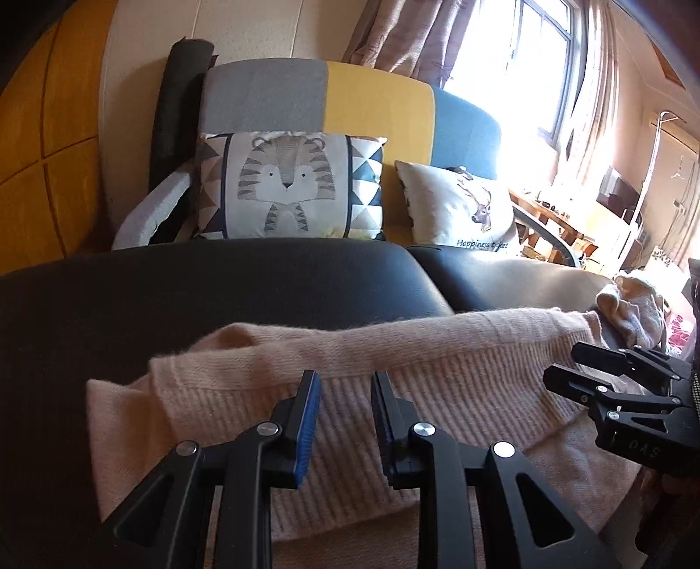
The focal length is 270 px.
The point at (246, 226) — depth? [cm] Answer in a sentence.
That's 62.8 cm.
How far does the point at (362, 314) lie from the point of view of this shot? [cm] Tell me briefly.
Maybe 24.0 cm.
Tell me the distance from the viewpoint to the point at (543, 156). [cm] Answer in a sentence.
I'd estimate 114.5 cm.
